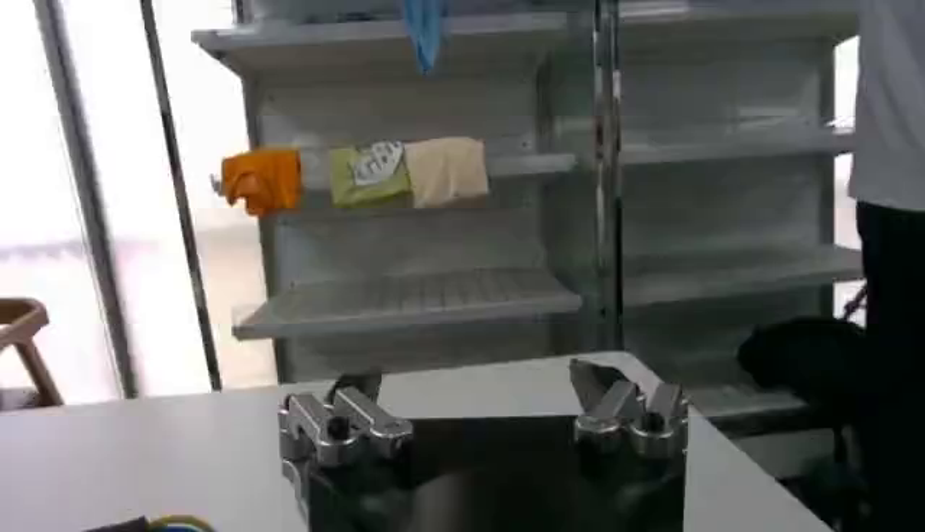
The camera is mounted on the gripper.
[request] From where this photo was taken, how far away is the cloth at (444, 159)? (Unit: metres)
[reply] Depth: 1.172 metres.
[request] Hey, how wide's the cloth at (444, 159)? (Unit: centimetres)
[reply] About 18.0 centimetres, judging by the image.
